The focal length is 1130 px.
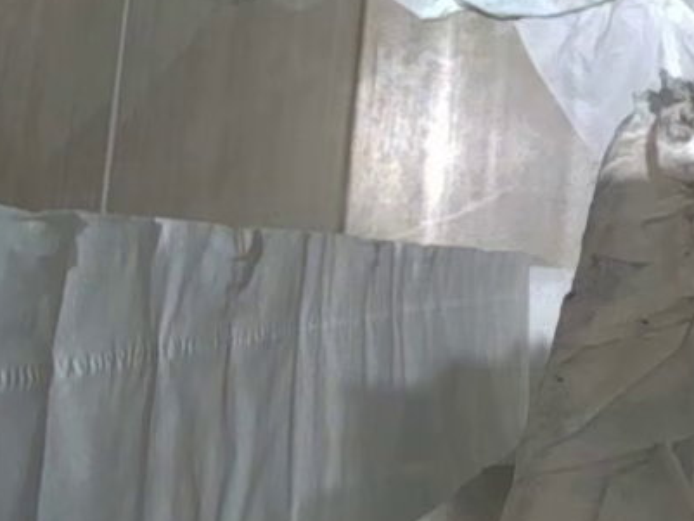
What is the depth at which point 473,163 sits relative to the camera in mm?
633

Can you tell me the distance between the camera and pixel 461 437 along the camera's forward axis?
0.473 m

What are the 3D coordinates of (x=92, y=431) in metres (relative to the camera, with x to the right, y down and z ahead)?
(-0.038, 0.026, 0.188)

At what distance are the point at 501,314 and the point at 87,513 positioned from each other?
0.377 metres

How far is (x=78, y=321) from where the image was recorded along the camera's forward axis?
181mm

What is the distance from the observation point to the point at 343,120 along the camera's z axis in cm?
63.3

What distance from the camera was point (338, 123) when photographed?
627mm

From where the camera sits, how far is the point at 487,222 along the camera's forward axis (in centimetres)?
63.0

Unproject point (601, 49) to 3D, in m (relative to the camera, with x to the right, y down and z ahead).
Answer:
(0.142, -0.118, 0.614)

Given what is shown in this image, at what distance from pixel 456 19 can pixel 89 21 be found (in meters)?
0.308

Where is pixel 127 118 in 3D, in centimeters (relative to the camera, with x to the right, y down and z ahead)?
(-7.1, -4.8, 39.8)

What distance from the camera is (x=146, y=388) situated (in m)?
0.205

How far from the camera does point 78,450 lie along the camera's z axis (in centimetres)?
18.5

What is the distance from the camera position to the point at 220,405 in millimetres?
237
